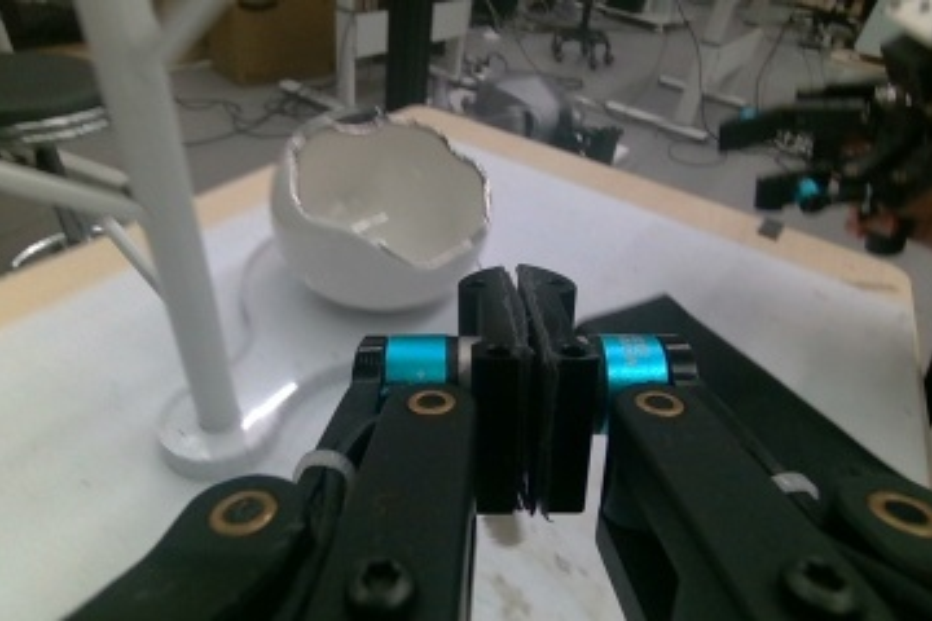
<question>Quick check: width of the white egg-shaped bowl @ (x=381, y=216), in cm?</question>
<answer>12.1</answer>
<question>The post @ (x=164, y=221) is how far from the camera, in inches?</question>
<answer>8.1</answer>
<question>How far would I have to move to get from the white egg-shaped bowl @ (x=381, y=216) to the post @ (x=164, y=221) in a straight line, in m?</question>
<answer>0.205</answer>
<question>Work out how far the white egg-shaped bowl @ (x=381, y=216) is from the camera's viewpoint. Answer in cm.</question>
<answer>40.2</answer>
